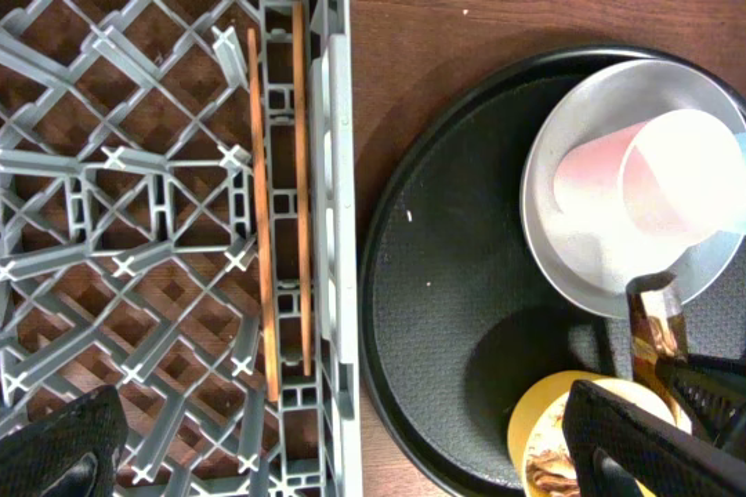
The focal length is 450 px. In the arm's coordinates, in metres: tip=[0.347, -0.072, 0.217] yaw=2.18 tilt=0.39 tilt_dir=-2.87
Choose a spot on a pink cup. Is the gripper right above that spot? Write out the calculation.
Pink cup: at (643, 180)
Spot straight below the gripper: (304, 271)
Gap right in the picture ≈ 0.191 m
Gap up in the picture ≈ 0.061 m
Picture right, in the arm's axes = (cos(yaw), sin(yaw)) = (cos(2.18), sin(2.18)) = (-0.572, 0.820)
Picture up, in the arm's axes = (-sin(yaw), cos(yaw)) = (-0.820, -0.572)
Move = gap right * picture right + gap up * picture up = 0.191 * (-0.572, 0.820) + 0.061 * (-0.820, -0.572) = (-0.159, 0.122) m
New position = tip + move = (0.347, -0.072) + (-0.159, 0.122) = (0.188, 0.050) m
Distance to move = sqrt((-0.159)^2 + 0.122^2) = 0.200 m
Lined up (within 0.02 m)? 0.200 >= 0.02, so no
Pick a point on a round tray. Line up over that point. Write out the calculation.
Round tray: at (474, 330)
Spot straight below the gripper: (304, 271)
Gap right in the picture ≈ 0.128 m
Gap up in the picture ≈ -0.049 m
Picture right, in the arm's axes = (cos(yaw), sin(yaw)) = (cos(2.18), sin(2.18)) = (-0.572, 0.820)
Picture up, in the arm's axes = (-sin(yaw), cos(yaw)) = (-0.820, -0.572)
Move = gap right * picture right + gap up * picture up = 0.128 * (-0.572, 0.820) + (-0.049) * (-0.820, -0.572) = (-0.033, 0.133) m
New position = tip + move = (0.347, -0.072) + (-0.033, 0.133) = (0.314, 0.061) m
Distance to move = sqrt((-0.033)^2 + 0.133^2) = 0.137 m
Lined up before the move (within 0.02 m)? 0.137 >= 0.02, so no
